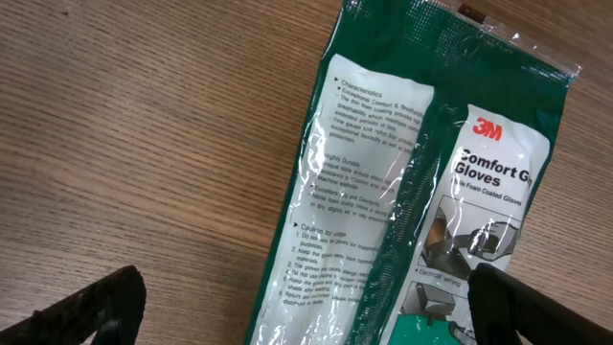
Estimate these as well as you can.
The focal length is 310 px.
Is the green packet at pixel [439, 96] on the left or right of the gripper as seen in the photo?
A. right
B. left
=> A
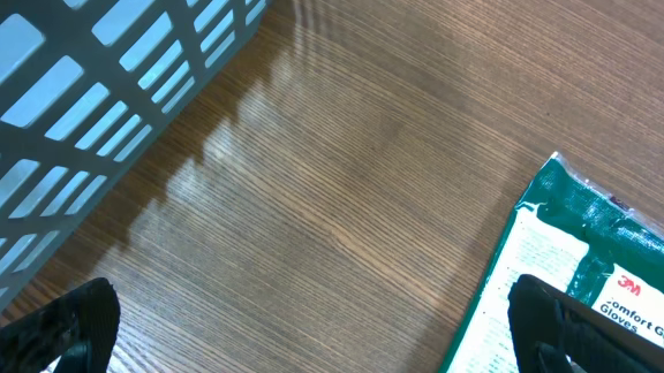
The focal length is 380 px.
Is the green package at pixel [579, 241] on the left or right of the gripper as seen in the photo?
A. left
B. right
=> B
